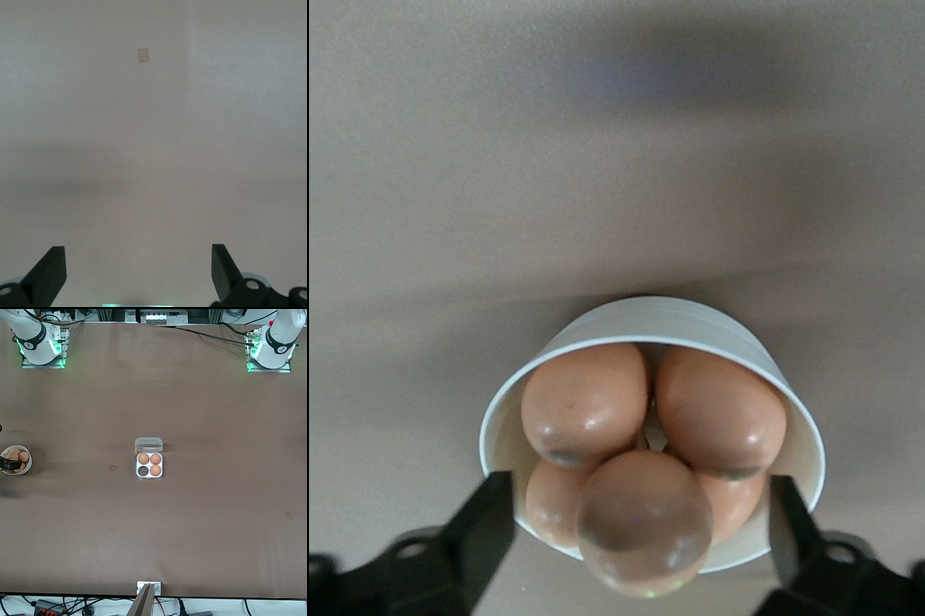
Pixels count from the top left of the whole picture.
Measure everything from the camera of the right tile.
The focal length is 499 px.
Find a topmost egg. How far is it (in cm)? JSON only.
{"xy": [646, 520], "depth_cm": 14.4}
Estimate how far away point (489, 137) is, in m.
0.162
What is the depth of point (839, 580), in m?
0.099
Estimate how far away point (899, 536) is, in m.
0.263
